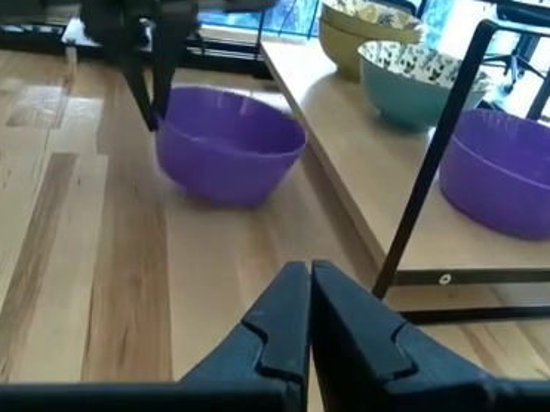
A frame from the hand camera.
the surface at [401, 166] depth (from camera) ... 37 cm
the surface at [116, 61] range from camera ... 31 cm
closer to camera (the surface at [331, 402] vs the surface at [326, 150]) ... the surface at [331, 402]
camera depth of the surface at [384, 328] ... 7 cm
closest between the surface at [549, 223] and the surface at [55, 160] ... the surface at [549, 223]
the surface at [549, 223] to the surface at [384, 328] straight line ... 28 cm
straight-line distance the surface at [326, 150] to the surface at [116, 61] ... 16 cm
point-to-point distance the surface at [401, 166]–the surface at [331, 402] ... 31 cm
